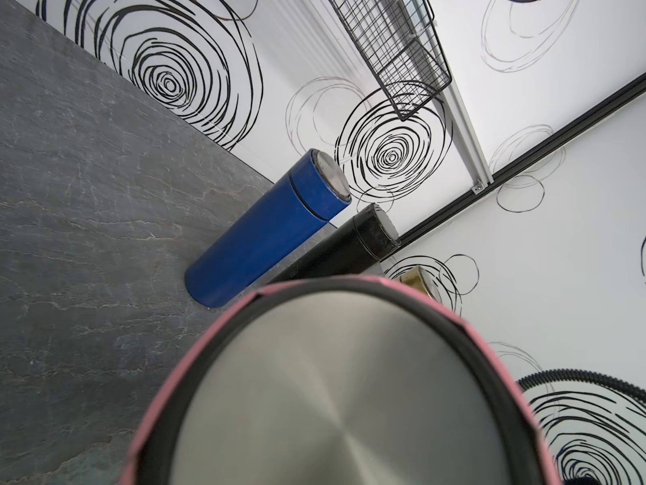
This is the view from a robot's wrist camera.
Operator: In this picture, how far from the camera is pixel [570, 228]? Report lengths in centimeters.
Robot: 66 cm
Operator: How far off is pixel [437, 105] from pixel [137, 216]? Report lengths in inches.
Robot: 25 in
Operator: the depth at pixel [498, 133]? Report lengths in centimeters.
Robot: 71 cm
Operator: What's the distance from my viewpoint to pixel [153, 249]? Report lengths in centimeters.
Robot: 34 cm
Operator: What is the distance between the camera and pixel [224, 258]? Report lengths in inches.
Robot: 12 in
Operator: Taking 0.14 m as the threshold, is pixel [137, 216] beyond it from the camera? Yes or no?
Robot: Yes
